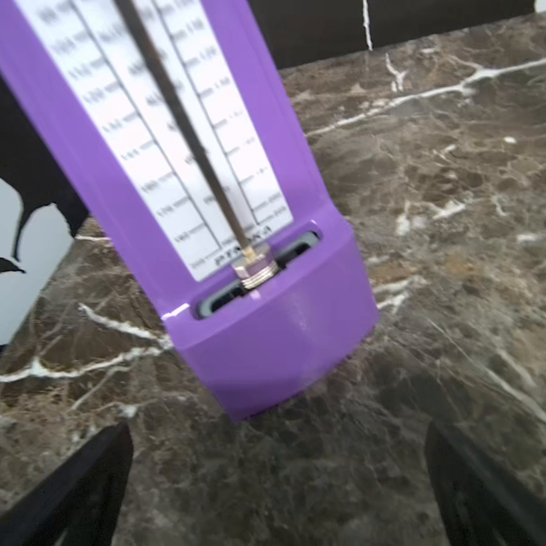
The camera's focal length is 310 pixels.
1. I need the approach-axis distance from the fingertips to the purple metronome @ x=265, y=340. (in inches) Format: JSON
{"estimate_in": 1.3}
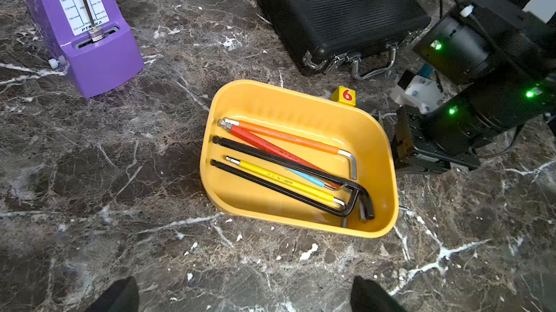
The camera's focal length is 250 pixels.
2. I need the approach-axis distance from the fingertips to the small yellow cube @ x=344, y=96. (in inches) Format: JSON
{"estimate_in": 12.9}
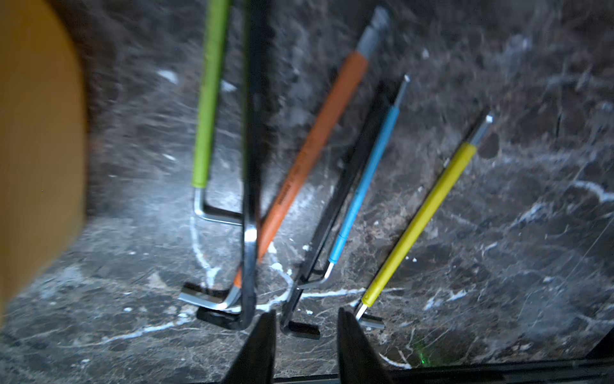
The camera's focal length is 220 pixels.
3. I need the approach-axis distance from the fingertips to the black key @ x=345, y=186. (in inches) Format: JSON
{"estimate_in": 2.5}
